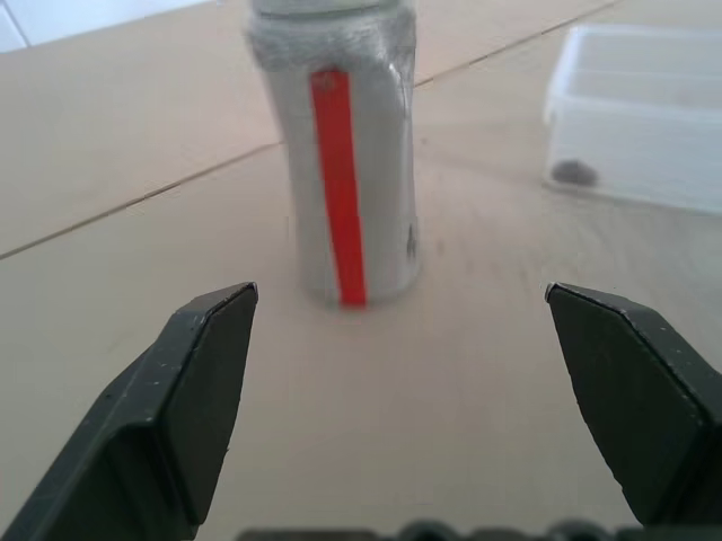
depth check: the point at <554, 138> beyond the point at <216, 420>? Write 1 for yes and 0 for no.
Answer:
1
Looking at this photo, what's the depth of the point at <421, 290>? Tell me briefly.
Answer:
Around 16.4 centimetres.
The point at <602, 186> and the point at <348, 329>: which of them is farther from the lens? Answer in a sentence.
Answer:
It would be the point at <602, 186>.
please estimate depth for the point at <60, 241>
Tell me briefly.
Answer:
About 20.4 centimetres.
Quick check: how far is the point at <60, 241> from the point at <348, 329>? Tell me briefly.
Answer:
Close to 14.8 centimetres.
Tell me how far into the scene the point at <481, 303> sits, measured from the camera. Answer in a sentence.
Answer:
That's 15.7 centimetres.
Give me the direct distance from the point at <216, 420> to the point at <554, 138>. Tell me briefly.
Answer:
Around 18.7 centimetres, point to point.
